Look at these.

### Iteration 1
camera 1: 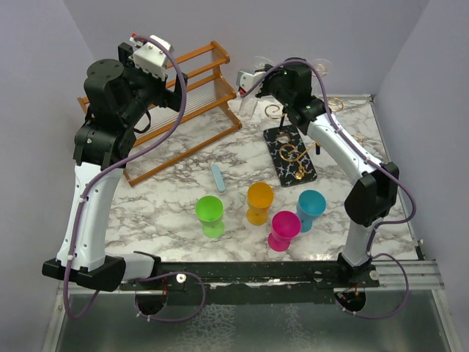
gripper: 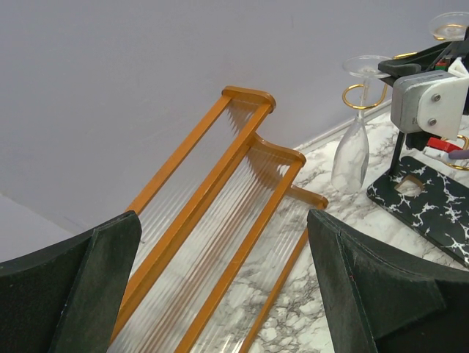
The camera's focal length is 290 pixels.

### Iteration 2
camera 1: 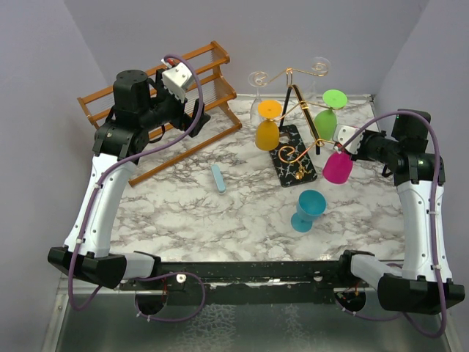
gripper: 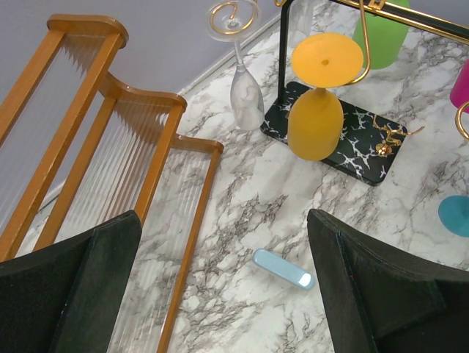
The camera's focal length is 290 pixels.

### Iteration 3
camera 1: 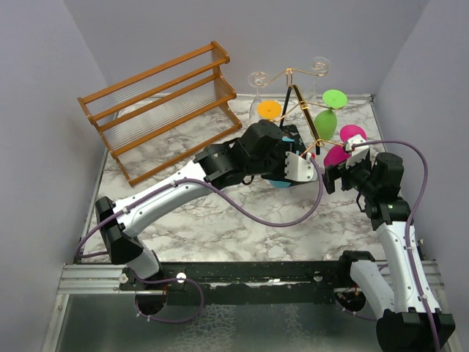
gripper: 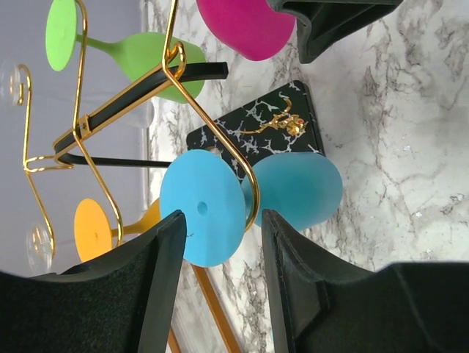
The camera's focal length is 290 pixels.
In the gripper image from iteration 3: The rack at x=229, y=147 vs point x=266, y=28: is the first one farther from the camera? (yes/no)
no

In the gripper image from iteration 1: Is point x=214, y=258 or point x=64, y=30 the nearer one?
point x=64, y=30

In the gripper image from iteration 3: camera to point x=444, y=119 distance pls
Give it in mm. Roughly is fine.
331

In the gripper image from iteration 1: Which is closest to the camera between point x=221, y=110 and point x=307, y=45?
point x=221, y=110

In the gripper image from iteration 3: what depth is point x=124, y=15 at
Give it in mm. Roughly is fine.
690

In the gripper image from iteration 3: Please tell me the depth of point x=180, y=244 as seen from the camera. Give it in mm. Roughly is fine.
132

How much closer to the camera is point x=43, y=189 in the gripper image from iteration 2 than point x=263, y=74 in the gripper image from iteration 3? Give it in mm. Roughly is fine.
204

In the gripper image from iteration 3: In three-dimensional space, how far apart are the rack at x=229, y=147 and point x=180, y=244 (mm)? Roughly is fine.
68

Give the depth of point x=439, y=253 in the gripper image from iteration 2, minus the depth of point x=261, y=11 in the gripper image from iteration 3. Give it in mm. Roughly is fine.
207

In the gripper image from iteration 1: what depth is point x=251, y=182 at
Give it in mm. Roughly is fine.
731

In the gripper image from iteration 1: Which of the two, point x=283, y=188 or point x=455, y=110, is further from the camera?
point x=283, y=188

